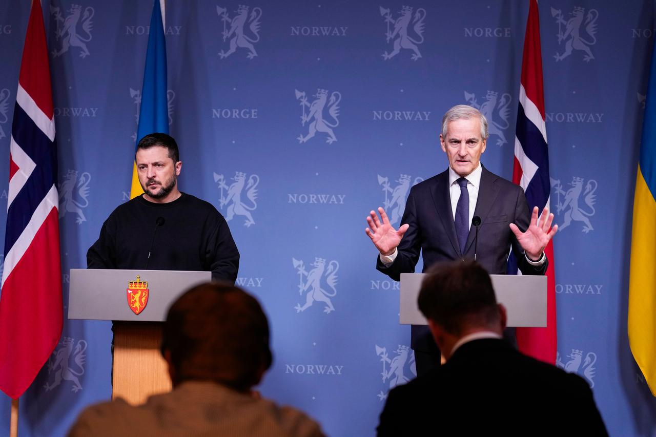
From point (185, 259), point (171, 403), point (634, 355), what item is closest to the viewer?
point (171, 403)

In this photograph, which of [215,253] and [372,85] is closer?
[215,253]

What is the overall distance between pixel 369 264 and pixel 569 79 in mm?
1967

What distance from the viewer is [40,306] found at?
15.7 ft

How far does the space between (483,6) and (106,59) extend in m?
2.79

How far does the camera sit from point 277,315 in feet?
16.6

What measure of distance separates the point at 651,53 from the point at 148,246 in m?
3.74

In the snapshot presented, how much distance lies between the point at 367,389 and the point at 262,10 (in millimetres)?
2851

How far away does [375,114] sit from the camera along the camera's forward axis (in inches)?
201

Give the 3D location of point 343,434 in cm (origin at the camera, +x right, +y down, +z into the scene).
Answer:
(11, 153, 498)

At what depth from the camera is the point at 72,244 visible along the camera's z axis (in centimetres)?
516

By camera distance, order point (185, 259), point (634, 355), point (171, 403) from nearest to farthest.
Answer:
1. point (171, 403)
2. point (185, 259)
3. point (634, 355)

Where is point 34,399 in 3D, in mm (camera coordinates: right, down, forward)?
(-2128, 1313, 5090)

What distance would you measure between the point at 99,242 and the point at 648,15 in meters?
4.09

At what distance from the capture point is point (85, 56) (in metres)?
5.21

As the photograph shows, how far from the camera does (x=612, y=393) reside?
16.3 feet

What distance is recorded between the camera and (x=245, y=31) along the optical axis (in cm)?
516

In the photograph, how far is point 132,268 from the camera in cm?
373

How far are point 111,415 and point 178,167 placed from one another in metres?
2.80

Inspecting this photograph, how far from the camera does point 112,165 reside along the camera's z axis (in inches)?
204

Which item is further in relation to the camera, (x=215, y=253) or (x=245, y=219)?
(x=245, y=219)

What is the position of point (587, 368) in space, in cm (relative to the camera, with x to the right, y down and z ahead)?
(184, 106, 498)

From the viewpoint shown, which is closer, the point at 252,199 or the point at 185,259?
the point at 185,259
